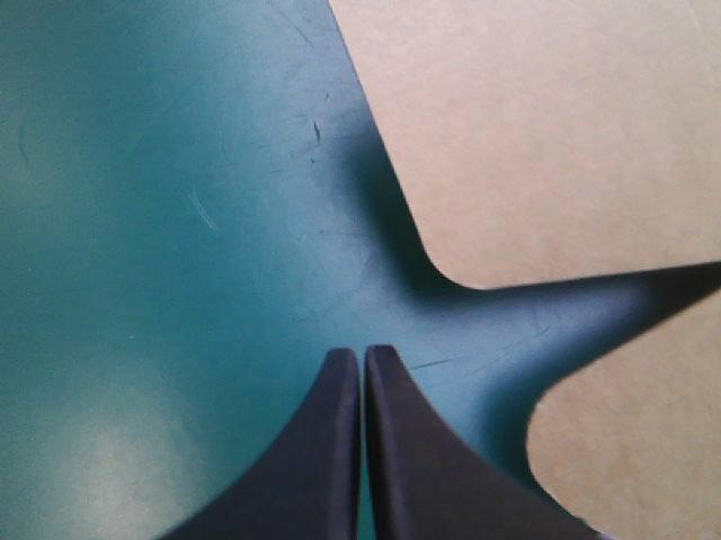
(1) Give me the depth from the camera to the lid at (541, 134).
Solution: 156 millimeters from the camera.
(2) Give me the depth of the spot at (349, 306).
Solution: 207 millimeters from the camera.
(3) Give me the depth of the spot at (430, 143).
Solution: 158 millimeters from the camera.
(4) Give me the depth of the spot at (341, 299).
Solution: 208 millimeters from the camera.
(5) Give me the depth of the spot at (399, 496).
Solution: 66 millimeters from the camera.
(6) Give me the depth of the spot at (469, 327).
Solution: 206 millimeters from the camera.
